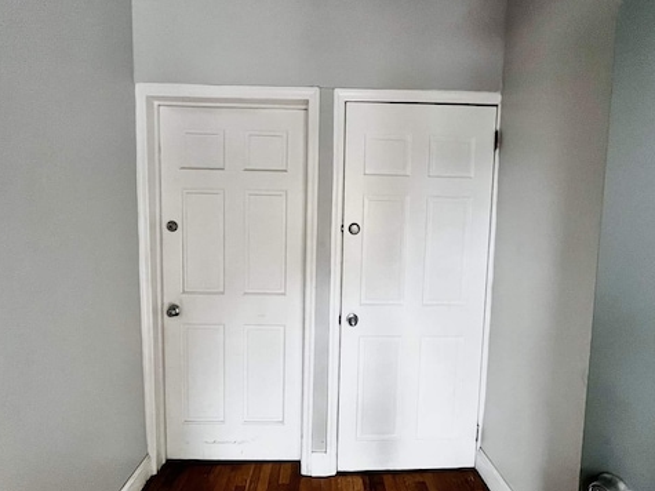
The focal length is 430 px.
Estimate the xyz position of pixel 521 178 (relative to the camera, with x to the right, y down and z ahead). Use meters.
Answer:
(0.91, -0.31, 1.97)

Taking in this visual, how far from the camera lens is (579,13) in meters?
1.55

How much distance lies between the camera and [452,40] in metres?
2.17

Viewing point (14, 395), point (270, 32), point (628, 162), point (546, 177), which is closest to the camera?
point (628, 162)

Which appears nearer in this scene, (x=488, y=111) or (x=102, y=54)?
(x=102, y=54)

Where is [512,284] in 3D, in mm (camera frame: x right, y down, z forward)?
(887, 191, 2021)

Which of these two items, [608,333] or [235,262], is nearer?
[608,333]

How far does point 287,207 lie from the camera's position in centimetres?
231

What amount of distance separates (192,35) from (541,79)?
1.64m

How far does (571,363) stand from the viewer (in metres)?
1.54

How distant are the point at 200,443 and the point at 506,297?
6.06 ft

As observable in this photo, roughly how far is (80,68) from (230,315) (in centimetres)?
133

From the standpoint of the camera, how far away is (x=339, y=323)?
7.40 ft

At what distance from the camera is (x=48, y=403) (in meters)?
1.47

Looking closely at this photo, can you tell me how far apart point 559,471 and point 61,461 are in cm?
185

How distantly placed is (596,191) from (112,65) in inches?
79.6

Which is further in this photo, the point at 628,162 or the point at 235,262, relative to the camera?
the point at 235,262

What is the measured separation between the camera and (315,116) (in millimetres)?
2162

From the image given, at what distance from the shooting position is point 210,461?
7.87 ft

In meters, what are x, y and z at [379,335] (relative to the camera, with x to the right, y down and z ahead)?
(0.28, 0.49, 2.28)

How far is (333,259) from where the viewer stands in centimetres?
223

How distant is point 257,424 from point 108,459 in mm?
779

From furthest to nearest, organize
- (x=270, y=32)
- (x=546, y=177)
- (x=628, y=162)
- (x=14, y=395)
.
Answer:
(x=270, y=32), (x=546, y=177), (x=14, y=395), (x=628, y=162)
